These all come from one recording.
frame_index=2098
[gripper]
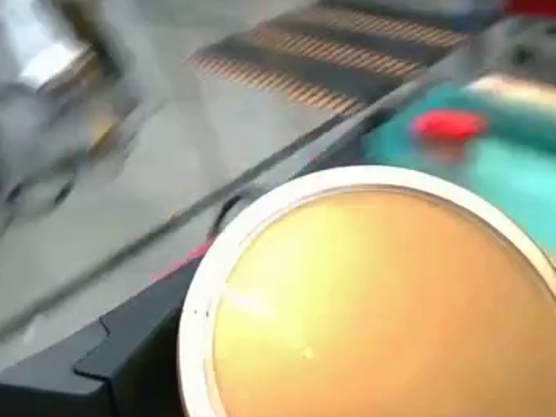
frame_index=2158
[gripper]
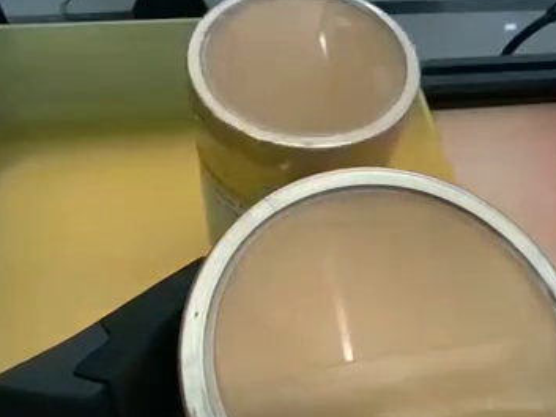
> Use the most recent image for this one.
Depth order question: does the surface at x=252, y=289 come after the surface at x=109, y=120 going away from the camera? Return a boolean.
false
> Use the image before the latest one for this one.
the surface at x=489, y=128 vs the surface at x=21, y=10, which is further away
the surface at x=21, y=10
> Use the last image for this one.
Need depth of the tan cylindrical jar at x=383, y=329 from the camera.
0.3 ft
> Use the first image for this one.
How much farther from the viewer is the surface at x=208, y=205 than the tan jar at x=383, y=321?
6.6 ft
